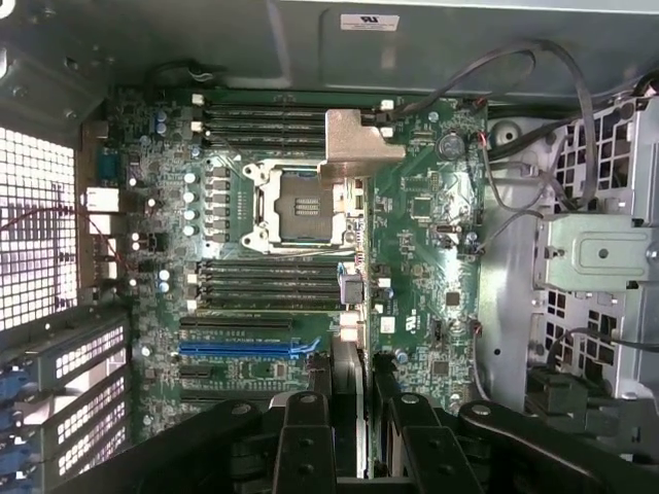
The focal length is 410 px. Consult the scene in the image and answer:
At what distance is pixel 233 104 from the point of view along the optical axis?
31.6 cm

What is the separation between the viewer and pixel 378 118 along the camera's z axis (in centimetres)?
30.6

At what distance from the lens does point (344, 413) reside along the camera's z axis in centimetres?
13.5

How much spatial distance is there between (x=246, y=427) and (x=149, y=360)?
0.265 metres

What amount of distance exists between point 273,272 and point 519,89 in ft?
0.762

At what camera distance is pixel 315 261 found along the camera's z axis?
1.070 ft

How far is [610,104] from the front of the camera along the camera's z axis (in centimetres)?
29.6

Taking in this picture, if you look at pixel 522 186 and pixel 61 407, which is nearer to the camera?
pixel 61 407

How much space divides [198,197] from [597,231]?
28.2 centimetres

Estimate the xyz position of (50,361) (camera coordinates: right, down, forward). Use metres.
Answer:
(-0.160, 0.063, 0.231)

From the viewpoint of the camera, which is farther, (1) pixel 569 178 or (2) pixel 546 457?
(1) pixel 569 178

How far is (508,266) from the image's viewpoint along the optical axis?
345 millimetres

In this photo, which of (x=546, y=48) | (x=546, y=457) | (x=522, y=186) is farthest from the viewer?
(x=522, y=186)

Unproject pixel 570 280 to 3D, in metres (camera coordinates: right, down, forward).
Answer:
(0.152, 0.018, 0.252)

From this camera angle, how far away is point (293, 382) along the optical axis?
336mm

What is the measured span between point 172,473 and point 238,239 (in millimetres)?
248

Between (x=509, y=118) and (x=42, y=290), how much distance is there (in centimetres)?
36.9

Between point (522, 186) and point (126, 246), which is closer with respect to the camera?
point (126, 246)

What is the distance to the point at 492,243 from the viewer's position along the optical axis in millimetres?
335

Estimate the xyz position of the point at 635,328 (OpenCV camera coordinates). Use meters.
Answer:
(0.199, 0.050, 0.259)

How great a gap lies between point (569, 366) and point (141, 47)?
14.82 inches

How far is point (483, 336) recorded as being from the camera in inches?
13.73

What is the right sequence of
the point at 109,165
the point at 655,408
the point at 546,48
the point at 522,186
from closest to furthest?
the point at 546,48
the point at 655,408
the point at 109,165
the point at 522,186
